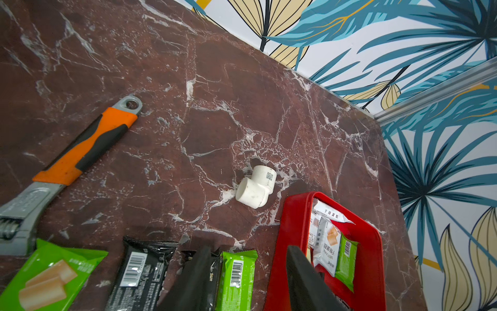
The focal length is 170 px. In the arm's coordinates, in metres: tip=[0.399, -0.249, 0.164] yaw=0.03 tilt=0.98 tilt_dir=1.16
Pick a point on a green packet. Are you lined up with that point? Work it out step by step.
Green packet: at (236, 271)
Where the gripper would land if it went straight down: (183, 241)
Error right in the image ≈ 0.065 m
Error up in the image ≈ -0.033 m
Image right, in the arm's axes = (cos(yaw), sin(yaw)) = (cos(0.03), sin(0.03)) = (1.000, 0.030)
Image up, in the arm's axes = (-sin(yaw), cos(yaw)) = (-0.030, 1.000)
Move = error right × image right + error up × image up = 0.065 × (1.000, 0.030) + (-0.033) × (-0.030, 1.000) = (0.066, -0.031) m
New position = tip + move = (0.399, -0.249) + (0.066, -0.031) = (0.465, -0.280) m
Length of the move = √(0.066² + (-0.031)²) = 0.073 m
Lined up (within 0.02 m)? 0.073 ≥ 0.02, so no
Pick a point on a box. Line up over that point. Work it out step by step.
Box: at (293, 215)
Where the gripper would land if it went straight down: (183, 241)
Error right in the image ≈ 0.152 m
Error up in the image ≈ 0.030 m
Image right, in the arm's axes = (cos(yaw), sin(yaw)) = (cos(0.03), sin(0.03)) = (1.000, 0.030)
Image up, in the arm's axes = (-sin(yaw), cos(yaw)) = (-0.030, 1.000)
Move = error right × image right + error up × image up = 0.152 × (1.000, 0.030) + 0.030 × (-0.030, 1.000) = (0.151, 0.035) m
New position = tip + move = (0.399, -0.249) + (0.151, 0.035) = (0.550, -0.214) m
Length of the move = √(0.151² + 0.035²) = 0.155 m
Lined up before moving (within 0.02 m)? 0.155 ≥ 0.02, so no
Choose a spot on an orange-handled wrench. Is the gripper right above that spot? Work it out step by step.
Orange-handled wrench: at (80, 150)
Where the gripper would land if it went straight down: (183, 241)
Error right in the image ≈ -0.114 m
Error up in the image ≈ 0.080 m
Image right, in the arm's axes = (cos(yaw), sin(yaw)) = (cos(0.03), sin(0.03)) = (1.000, 0.030)
Image up, in the arm's axes = (-sin(yaw), cos(yaw)) = (-0.030, 1.000)
Move = error right × image right + error up × image up = -0.114 × (1.000, 0.030) + 0.080 × (-0.030, 1.000) = (-0.116, 0.077) m
New position = tip + move = (0.399, -0.249) + (-0.116, 0.077) = (0.283, -0.172) m
Length of the move = √((-0.116)² + 0.077²) = 0.139 m
Lined up (within 0.02 m)? 0.139 ≥ 0.02, so no
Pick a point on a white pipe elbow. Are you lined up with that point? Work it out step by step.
White pipe elbow: at (255, 188)
Where the gripper would land if it went straight down: (183, 241)
Error right in the image ≈ 0.081 m
Error up in the image ≈ 0.062 m
Image right, in the arm's axes = (cos(yaw), sin(yaw)) = (cos(0.03), sin(0.03)) = (1.000, 0.030)
Image up, in the arm's axes = (-sin(yaw), cos(yaw)) = (-0.030, 1.000)
Move = error right × image right + error up × image up = 0.081 × (1.000, 0.030) + 0.062 × (-0.030, 1.000) = (0.079, 0.064) m
New position = tip + move = (0.399, -0.249) + (0.079, 0.064) = (0.478, -0.185) m
Length of the move = √(0.079² + 0.064²) = 0.102 m
Lined up (within 0.02 m)? 0.102 ≥ 0.02, so no
